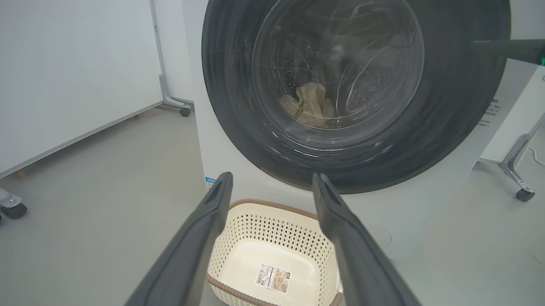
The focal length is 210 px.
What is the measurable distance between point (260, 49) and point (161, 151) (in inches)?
29.93

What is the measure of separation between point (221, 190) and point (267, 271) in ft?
1.69

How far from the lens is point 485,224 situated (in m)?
0.69

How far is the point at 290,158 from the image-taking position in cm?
44.8

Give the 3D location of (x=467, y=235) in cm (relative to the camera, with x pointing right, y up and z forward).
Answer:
(64.0, -28.5, 65.0)

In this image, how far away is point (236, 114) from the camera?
42.8 centimetres

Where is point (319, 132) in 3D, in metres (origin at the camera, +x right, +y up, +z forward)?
(0.108, 0.036, 0.475)

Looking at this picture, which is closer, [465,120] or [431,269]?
[465,120]

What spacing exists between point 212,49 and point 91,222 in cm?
64.8

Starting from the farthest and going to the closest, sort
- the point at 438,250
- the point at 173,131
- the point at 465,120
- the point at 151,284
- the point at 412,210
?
the point at 173,131
the point at 438,250
the point at 412,210
the point at 465,120
the point at 151,284

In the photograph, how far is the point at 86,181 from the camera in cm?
76.0

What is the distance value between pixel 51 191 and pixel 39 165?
229 mm

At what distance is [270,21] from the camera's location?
0.36 meters

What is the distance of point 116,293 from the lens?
457 millimetres

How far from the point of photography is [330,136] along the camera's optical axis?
0.46m

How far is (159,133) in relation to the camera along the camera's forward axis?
1.08m

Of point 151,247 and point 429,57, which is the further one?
point 151,247

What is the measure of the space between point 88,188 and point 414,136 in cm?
99.8

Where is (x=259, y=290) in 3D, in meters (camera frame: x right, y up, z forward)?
(-0.028, -0.332, 0.480)

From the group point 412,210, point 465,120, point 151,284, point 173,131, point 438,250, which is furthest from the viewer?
point 173,131

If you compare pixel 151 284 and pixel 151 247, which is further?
pixel 151 247

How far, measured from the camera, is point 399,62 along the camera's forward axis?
0.35 metres

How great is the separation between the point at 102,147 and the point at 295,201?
0.96 meters
